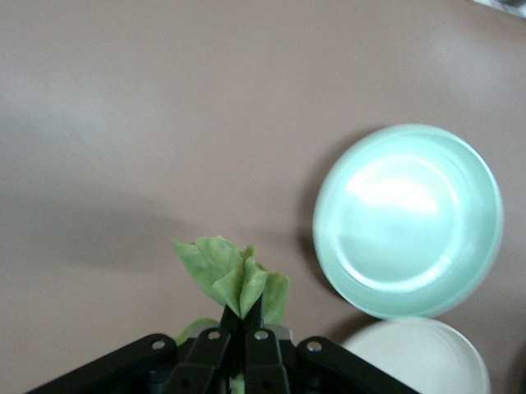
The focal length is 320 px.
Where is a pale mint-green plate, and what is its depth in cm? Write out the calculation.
Location: (408, 213)
Endpoints: (408, 125), (408, 315)
Size in pixels = 315 - 125 = 190 px
True size: about 19.9 cm
Distance from the camera = focal length * true size / size in pixels = 320 * 19.9 / 190 = 33.5 cm
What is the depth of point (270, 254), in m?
0.335
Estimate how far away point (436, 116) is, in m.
0.336
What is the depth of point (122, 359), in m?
0.101
